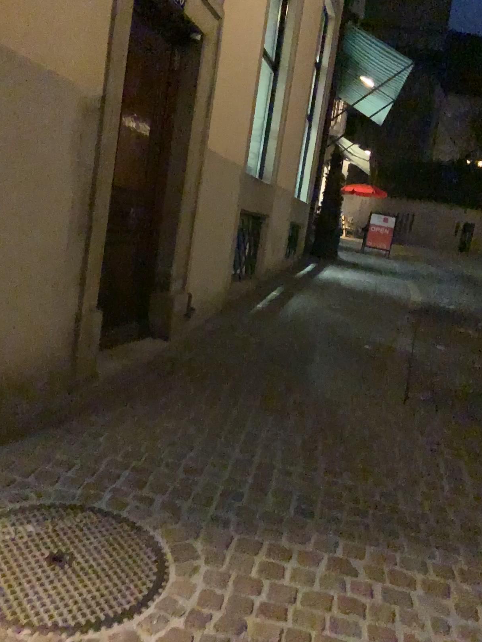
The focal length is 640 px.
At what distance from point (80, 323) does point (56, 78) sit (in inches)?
51.2

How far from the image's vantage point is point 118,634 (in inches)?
73.0

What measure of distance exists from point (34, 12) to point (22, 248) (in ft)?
3.25

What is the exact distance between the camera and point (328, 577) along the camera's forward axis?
7.37 ft

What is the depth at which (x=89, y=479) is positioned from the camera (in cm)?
268

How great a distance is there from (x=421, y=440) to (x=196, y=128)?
283cm

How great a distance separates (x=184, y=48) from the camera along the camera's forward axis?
4.53 m

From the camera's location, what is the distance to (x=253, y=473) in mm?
2962

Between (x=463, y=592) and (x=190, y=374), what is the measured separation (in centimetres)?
229

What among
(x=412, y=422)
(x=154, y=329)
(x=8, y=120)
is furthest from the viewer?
(x=154, y=329)

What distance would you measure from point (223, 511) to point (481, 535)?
1057mm

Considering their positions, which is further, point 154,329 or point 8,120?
point 154,329

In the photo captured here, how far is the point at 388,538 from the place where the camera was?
8.33 feet

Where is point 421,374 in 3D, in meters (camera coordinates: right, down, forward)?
(1.37, 0.41, 4.87)

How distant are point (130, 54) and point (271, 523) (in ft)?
9.31

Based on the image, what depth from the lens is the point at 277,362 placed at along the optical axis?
4.68 m

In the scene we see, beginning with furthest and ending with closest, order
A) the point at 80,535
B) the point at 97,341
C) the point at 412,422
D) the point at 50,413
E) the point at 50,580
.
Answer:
the point at 97,341 > the point at 412,422 > the point at 50,413 > the point at 80,535 > the point at 50,580

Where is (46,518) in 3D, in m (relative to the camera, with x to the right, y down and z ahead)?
(-0.71, 0.72, 2.36)

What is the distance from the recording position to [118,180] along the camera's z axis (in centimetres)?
389

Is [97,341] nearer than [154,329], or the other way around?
[97,341]

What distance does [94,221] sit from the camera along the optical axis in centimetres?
338

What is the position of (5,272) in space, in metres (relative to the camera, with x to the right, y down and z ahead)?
(-1.00, -0.21, 2.70)

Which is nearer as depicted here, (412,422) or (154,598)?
(154,598)
